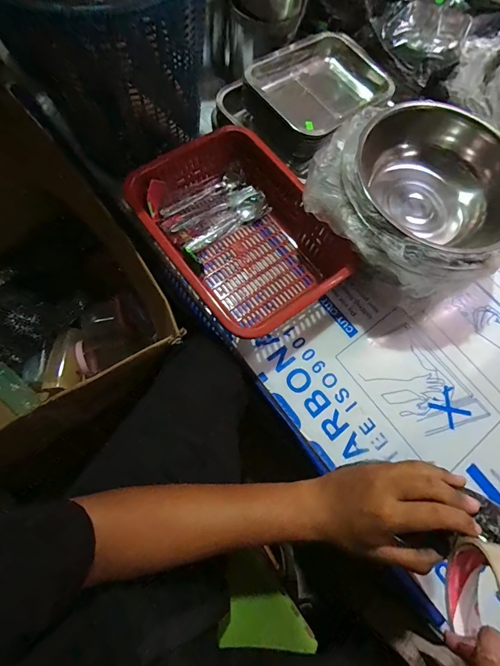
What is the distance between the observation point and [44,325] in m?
0.94

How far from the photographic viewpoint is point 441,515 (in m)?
0.29

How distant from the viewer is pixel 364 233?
47.2cm

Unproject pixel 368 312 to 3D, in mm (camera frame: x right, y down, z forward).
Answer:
(209, -36, 595)

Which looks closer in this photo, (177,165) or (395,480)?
(395,480)

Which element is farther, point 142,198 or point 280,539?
point 142,198

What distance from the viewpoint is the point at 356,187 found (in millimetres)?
476

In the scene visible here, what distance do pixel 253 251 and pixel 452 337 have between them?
38.0 cm

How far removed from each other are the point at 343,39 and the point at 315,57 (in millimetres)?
63

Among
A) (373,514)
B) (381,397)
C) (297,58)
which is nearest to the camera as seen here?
(373,514)

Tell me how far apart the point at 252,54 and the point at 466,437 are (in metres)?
0.83

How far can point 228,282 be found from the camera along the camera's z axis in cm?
59.8

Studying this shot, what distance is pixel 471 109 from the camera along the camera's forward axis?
1.787 feet

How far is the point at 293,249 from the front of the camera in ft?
2.04

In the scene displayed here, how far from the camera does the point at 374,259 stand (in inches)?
19.06

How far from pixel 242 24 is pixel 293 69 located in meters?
0.14

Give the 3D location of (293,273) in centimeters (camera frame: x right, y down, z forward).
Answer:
(7.8, -10.7, 60.4)

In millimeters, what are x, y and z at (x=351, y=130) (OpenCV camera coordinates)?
(161, -321, 531)

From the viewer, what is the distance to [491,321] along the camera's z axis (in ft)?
1.97

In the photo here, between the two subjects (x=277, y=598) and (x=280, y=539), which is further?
(x=277, y=598)

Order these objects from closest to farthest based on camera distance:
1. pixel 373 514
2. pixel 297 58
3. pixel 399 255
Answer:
pixel 373 514 < pixel 399 255 < pixel 297 58

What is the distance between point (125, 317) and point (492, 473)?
0.92m

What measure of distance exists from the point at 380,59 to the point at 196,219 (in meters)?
0.53
